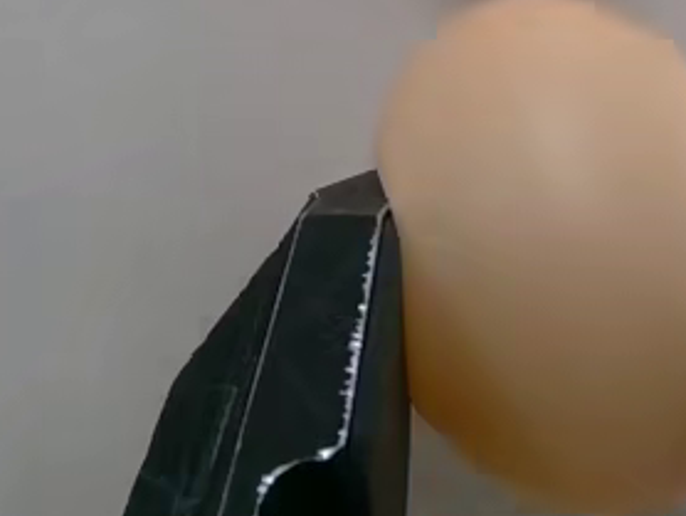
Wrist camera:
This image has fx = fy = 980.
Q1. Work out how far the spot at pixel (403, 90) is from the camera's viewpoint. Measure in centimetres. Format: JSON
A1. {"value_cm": 9.0}

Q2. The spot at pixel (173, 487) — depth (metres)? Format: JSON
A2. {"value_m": 0.064}

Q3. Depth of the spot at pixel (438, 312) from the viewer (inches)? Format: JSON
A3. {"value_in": 3.2}

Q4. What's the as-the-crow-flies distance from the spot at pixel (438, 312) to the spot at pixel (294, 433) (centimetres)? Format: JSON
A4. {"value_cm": 2.0}

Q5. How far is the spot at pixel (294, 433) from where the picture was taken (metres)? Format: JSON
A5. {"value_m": 0.064}

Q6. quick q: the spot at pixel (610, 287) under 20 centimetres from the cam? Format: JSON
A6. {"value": true}

